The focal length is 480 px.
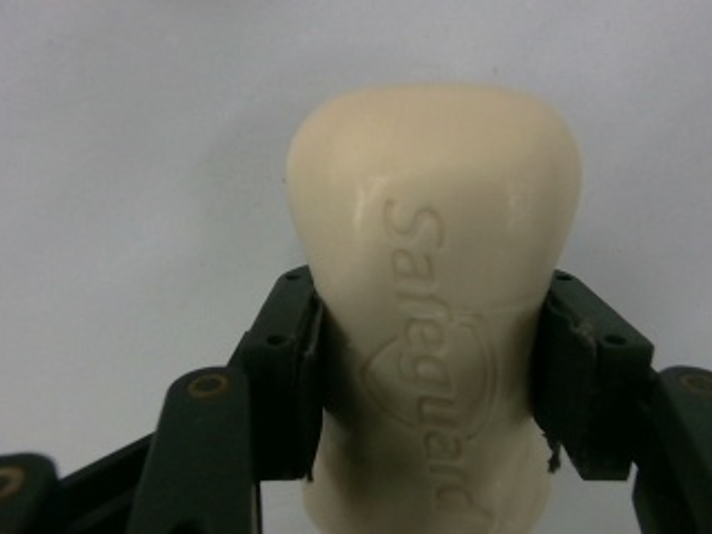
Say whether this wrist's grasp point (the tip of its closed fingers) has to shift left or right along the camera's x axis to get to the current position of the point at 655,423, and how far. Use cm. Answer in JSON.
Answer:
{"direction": "right", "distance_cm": 2.5}

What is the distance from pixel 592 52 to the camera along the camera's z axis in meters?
0.111

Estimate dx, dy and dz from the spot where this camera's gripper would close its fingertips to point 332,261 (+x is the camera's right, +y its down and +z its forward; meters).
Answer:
(-0.020, -0.008, -0.033)

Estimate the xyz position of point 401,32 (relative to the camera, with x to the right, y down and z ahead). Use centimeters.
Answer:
(1.1, -5.6, 11.4)

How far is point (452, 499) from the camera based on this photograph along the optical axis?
8.3cm

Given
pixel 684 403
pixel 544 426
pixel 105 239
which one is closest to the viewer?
pixel 684 403

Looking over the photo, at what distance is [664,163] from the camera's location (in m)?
0.115

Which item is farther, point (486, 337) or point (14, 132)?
point (14, 132)

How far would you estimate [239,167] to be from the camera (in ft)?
0.409

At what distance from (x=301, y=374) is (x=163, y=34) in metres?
0.094

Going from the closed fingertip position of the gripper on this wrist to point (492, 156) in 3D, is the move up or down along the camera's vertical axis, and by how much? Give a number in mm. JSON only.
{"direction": "up", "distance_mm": 24}

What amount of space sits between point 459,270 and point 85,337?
11.3cm

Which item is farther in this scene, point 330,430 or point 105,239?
point 105,239

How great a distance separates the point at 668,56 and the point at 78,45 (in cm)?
14.2

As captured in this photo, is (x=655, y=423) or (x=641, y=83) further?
(x=641, y=83)

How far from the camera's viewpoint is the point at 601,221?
11.9 cm

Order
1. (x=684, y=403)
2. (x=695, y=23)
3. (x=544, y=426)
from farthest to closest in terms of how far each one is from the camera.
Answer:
(x=695, y=23) → (x=544, y=426) → (x=684, y=403)

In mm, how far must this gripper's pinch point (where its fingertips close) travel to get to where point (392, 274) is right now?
39

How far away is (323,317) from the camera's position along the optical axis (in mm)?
86

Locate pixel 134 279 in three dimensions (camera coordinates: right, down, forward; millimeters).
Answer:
(-59, 3, 133)

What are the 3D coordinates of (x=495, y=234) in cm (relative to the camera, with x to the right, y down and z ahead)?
(2.1, -0.5, 7.3)

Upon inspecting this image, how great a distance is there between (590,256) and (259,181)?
0.088 m

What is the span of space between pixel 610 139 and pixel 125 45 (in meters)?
0.121

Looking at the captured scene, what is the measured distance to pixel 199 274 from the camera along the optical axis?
0.132 metres

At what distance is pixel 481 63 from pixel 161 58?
0.255 ft

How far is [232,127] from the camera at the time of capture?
0.123 m

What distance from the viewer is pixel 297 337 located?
0.075 m
